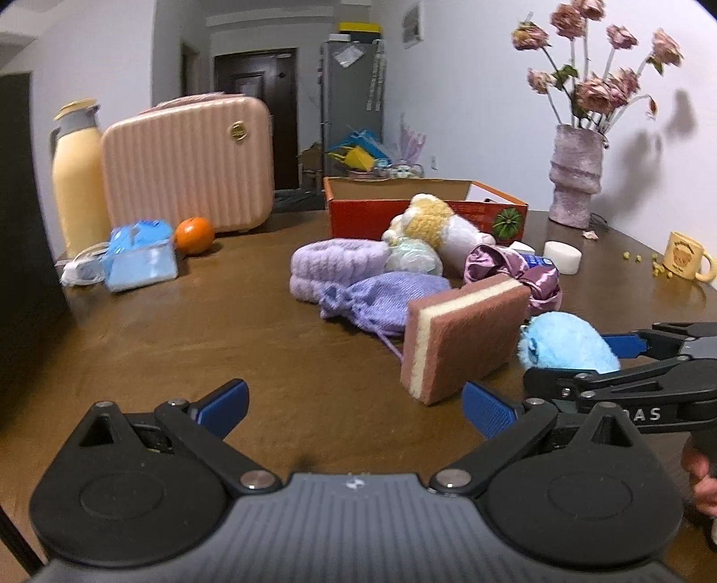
viewer distance to the folded purple towel located at x=336, y=265 = 0.31m
shallower of the pink case located at x=188, y=166 and point x=94, y=258 = point x=94, y=258
the open orange box located at x=366, y=217 depth estimate = 0.47m
